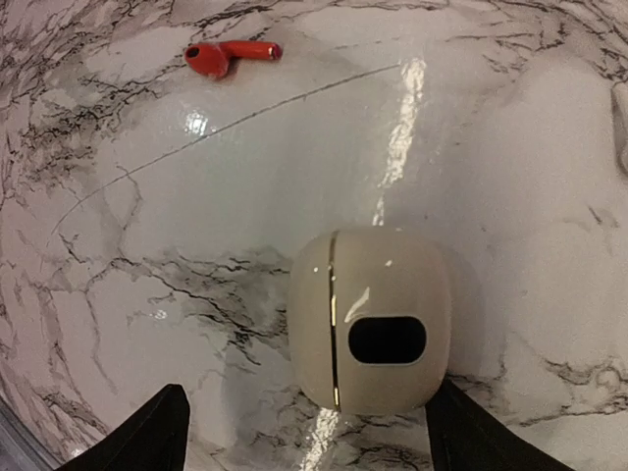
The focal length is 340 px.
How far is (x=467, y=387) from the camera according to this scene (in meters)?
0.09

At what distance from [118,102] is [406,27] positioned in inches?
4.91

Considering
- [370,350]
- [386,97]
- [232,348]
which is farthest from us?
[232,348]

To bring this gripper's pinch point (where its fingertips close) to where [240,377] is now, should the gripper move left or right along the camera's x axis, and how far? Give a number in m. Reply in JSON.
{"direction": "left", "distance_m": 0.026}

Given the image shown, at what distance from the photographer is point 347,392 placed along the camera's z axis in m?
0.08

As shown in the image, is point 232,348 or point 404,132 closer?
point 404,132

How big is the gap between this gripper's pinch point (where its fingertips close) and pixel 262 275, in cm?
4.5

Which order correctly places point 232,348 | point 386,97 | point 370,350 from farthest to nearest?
point 232,348 > point 386,97 > point 370,350

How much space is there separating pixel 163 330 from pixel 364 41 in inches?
5.23

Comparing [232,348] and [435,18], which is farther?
[232,348]

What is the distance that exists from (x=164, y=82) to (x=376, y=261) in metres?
0.11

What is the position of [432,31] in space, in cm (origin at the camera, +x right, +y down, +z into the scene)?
(4.1, -6.5, 9.0)

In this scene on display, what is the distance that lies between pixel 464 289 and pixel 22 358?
29.0 centimetres

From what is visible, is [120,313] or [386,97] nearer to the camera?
[386,97]

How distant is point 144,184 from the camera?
0.13 m

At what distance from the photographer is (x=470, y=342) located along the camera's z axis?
93 mm

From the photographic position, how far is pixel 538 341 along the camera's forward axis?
0.09 metres

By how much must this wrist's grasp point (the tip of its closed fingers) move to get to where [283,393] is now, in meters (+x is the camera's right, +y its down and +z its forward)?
(-0.009, 0.006, 0.020)

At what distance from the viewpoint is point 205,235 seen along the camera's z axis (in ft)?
0.39

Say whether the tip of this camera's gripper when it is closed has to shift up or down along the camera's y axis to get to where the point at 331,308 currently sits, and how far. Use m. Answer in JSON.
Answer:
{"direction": "up", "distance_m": 0.034}

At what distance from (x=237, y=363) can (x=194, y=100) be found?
100 mm

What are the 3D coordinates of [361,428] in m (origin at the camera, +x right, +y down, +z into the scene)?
(0.020, 0.069, 0.105)

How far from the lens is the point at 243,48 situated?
10.4 cm

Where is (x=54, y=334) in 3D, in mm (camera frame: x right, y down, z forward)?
(-152, 61, 159)

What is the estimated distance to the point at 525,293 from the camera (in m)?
0.09

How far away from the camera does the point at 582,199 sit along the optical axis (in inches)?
3.13

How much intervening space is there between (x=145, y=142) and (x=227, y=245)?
0.189ft
